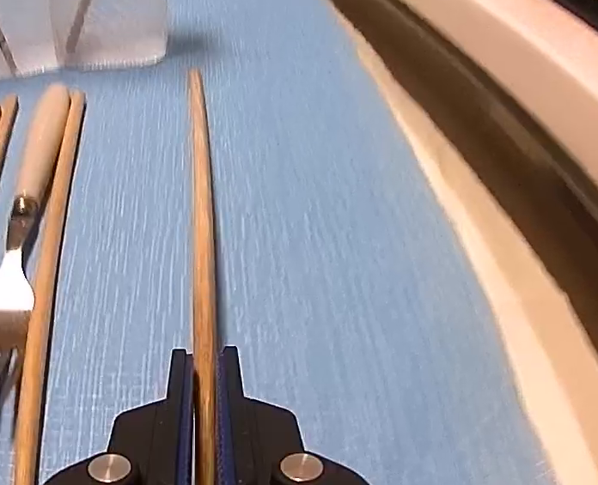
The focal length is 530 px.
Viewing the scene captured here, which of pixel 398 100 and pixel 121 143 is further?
pixel 398 100

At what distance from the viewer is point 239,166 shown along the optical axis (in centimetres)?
23.2

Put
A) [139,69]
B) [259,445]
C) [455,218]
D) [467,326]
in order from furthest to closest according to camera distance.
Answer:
[139,69] > [455,218] > [467,326] > [259,445]

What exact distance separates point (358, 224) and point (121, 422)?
0.469ft

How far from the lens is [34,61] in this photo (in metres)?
0.275

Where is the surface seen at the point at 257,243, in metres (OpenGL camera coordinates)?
(-0.016, 0.000, -0.200)

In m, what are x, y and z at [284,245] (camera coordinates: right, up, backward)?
(-0.005, -0.001, -0.201)

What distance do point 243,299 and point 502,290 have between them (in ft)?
0.339

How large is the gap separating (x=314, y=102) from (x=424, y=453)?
194 mm

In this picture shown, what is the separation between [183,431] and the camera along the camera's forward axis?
0.296 feet

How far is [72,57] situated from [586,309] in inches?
12.02

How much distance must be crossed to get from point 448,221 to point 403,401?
92mm

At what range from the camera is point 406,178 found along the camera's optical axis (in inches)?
9.51

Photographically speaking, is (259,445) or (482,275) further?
(482,275)

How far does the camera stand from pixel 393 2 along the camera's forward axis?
0.434 meters

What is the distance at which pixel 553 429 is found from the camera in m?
0.158

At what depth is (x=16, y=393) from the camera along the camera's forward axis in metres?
0.140

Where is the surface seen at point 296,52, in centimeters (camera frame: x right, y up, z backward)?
(0.1, 12.1, -32.3)

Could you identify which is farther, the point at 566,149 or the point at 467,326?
the point at 566,149

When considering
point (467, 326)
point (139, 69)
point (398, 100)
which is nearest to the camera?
point (467, 326)

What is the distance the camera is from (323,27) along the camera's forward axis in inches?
14.12

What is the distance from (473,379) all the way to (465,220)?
84mm

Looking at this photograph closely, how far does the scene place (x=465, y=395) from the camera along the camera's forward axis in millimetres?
164
